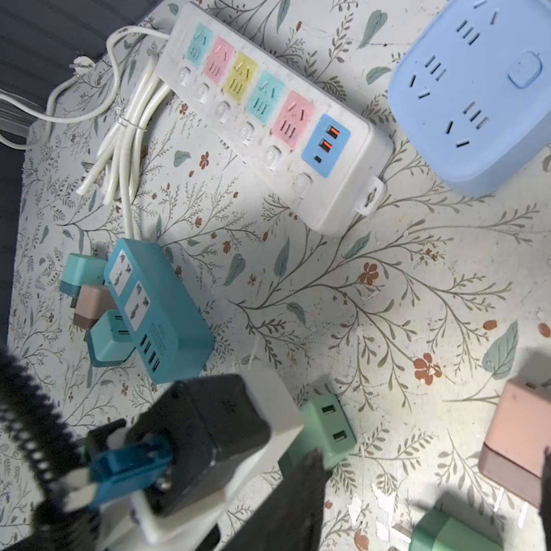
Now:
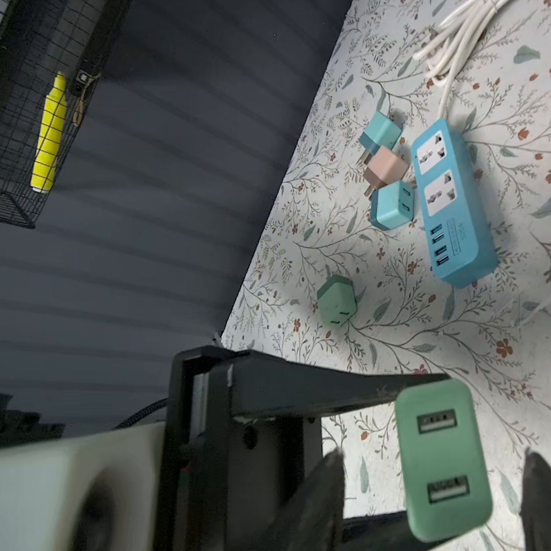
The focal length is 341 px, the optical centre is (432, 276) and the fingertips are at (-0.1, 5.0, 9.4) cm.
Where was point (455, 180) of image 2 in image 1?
[145, 287]
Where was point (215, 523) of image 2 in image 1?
out of view
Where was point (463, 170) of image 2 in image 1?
[156, 274]
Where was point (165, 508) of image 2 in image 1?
out of view
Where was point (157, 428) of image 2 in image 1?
out of view
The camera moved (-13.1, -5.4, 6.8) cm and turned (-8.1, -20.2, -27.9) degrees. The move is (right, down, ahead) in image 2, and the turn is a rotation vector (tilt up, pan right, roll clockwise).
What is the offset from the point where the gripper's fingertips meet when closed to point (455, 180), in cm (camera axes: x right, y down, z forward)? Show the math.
In image 1: (145, 287)
Lens distortion: small
Without the rotation = (145, 287) rotated by (8.1, 20.2, 27.9) degrees = (333, 154)
Parallax in x = 333 - 455 = -122 px
Pixels from centre = 333 - 432 = -99 px
Depth = (focal length × move right - pixels from centre × move ahead) / parallax = (341 × (-13.1) - (-99) × 6.8) / (-122) = (-4467.1 - (-673.2)) / (-122) = -3793.9 / (-122) = 31.1 cm
Right of the camera ≈ 2.0 cm
Down from the camera ≈ -8.2 cm
Offset = (right, down, depth) - fingertips = (2.0, -8.2, 31.1) - (-0.1, 5.0, 9.4) = (2.1, -13.2, 21.7) cm
Between the fingers? no
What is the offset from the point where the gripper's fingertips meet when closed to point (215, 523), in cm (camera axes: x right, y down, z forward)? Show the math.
In image 1: out of view, so can't triangulate
Estimated depth ≈ 10.8 cm
Right of the camera ≈ -6.9 cm
Down from the camera ≈ 7.4 cm
Offset = (right, down, depth) - fingertips = (-6.9, 7.4, 10.8) - (-0.1, 5.0, 9.4) = (-6.8, 2.4, 1.4) cm
Between the fingers? no
